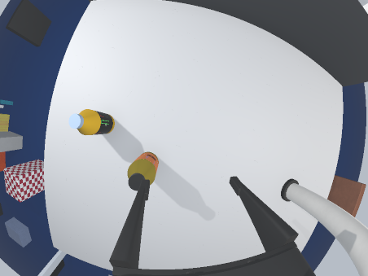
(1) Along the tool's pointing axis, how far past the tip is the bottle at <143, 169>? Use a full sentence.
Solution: The along-axis distance from the fingertips to the bottle at <143, 169> works out to 4.7 in.
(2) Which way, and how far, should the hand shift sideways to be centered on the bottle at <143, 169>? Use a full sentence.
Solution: For the fingers to line up with the bottle at <143, 169>, the hand should shift 2.8 in left.
